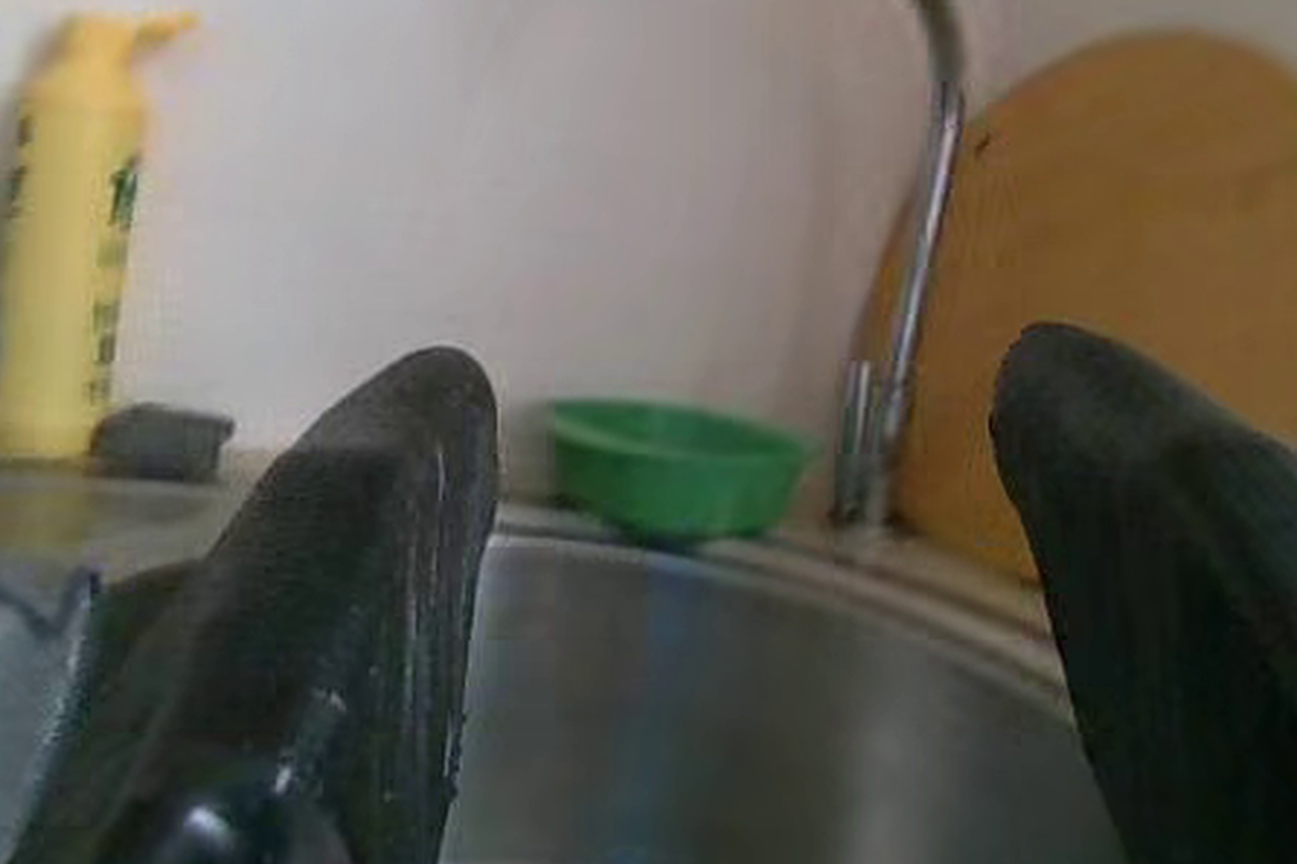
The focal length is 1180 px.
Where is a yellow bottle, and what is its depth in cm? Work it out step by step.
Location: (59, 272)
Edges: (18, 458), (117, 16)
Span in the image = √((117 - 18)² + (458 - 16)²) = 453 px
Real span ≈ 19.7 cm
Distance from the camera = focal length × real span / span in the image = 1180 × 19.7 / 453 = 51.3 cm
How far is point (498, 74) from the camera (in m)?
0.63
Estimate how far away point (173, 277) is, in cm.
56.2
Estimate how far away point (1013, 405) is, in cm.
10.0
